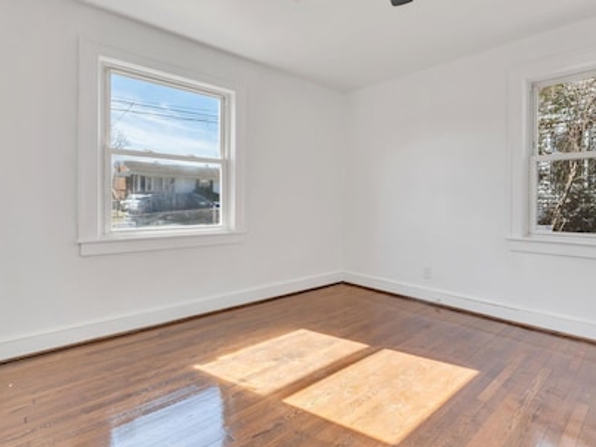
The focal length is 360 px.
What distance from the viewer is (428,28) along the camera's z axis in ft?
9.28

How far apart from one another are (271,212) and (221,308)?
1121 mm

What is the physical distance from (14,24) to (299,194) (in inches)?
106

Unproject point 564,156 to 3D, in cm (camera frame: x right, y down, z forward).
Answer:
(224, -56, 268)

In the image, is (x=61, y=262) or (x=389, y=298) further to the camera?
(x=389, y=298)

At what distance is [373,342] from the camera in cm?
280

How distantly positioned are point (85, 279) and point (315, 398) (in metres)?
2.04

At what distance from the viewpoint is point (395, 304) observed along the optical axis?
376 centimetres

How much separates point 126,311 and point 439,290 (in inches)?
112

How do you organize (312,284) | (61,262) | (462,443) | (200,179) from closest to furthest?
1. (462,443)
2. (61,262)
3. (200,179)
4. (312,284)

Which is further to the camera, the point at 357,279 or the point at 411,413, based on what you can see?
the point at 357,279

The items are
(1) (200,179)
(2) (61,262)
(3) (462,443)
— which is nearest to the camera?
(3) (462,443)

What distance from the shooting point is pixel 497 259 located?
3.12 m

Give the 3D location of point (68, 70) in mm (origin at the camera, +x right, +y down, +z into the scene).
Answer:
(-1629, -1132, 2968)

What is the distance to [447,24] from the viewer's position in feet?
8.95

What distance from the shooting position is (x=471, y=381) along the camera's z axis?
6.89ft

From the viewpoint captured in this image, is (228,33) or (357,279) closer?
(228,33)

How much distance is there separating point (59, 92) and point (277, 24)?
5.49 ft

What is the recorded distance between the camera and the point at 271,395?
2.14m

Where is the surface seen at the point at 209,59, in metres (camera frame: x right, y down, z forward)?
(-0.80, -1.56, 3.60)

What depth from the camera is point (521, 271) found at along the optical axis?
2949 mm

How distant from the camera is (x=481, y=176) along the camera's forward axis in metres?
3.20

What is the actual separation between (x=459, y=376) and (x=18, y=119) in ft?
11.1
